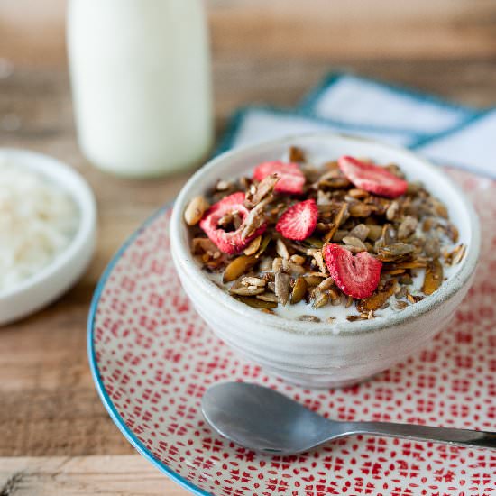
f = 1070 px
Which is nearer to the camera, would you say: the white cloth napkin near (383, 106) or the bowl rim near (318, 326)? Answer: bowl rim
How long does the granola in bowl measure from end to end, in mm? Digits only. Answer: 102
The dried strawberry slice near (372, 178) — real length, in mm? Digits only. Answer: 29
Where along the depth axis is the granola in bowl, counting from the camera, in mm? Digits only. Answer: 397
Please report the distance between the lens and the pumpkin seed near (256, 302). Use mm. Digits only. Answer: 379
